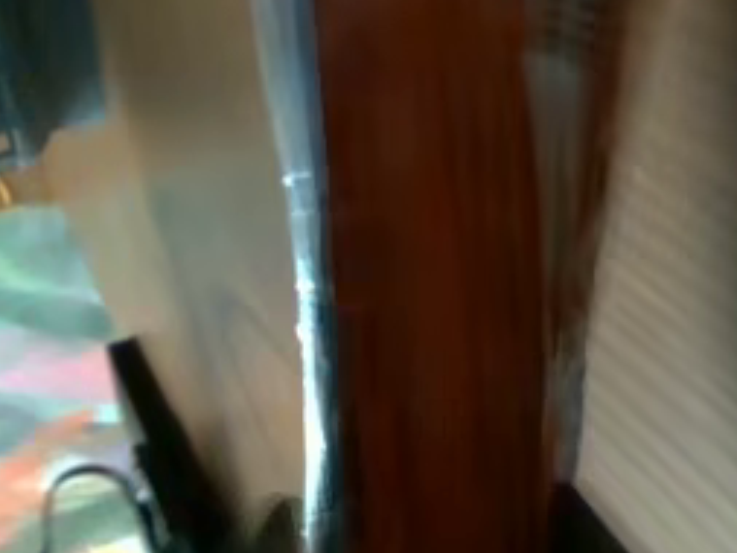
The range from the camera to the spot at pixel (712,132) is 10.4 centimetres.
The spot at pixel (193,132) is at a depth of 32.8 centimetres.
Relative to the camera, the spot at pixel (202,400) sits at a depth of 46.5 centimetres.
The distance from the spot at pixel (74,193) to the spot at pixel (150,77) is 40.2 centimetres.
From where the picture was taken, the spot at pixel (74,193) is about 74.1 centimetres away.
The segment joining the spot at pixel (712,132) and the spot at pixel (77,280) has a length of 96.6 centimetres.
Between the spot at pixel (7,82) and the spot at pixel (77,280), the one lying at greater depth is the spot at pixel (77,280).
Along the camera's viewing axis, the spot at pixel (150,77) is 36.6 centimetres out.
